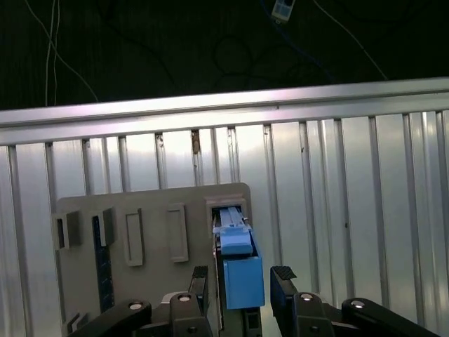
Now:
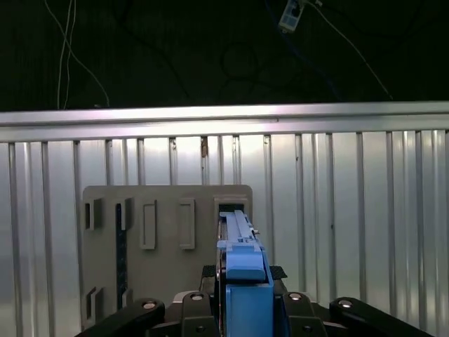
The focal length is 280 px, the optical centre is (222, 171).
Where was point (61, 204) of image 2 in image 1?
[35, 217]
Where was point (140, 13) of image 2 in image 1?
[127, 11]
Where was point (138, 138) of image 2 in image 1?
[119, 136]
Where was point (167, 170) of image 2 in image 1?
[154, 172]
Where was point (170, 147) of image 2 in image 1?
[157, 144]
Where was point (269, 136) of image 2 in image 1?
[269, 126]
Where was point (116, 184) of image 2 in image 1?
[96, 192]
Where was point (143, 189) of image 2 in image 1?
[125, 196]
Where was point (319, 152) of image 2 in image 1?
[327, 141]
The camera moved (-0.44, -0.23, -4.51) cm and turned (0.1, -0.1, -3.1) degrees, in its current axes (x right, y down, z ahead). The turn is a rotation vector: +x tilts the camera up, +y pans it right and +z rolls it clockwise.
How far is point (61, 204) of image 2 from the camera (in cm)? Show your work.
Match in image 1: (35, 217)
Lens distortion: small
With the camera's turn undone = (35, 217) rotated by (-0.1, 0.1, 3.1) degrees = (33, 207)
Shift in x = 33 - 61 = -28 px
Pixels from centre = 33 - 222 = -189 px
Depth = (focal length * move right - pixels from centre * move ahead) / shift = (280 * (-0.44) - (-189) * (-4.51)) / (-28) = (-123.2 - 852.39) / (-28) = -975.59 / (-28) = 34.8 cm
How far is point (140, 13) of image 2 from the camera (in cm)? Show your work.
Match in image 1: (127, 11)
Lens distortion: small
With the camera's turn undone = (127, 11) rotated by (-0.1, 0.1, 3.1) degrees = (136, 7)
Shift in y = 7 - 13 = -6 px, too small to triangulate
Depth: about 115.5 cm
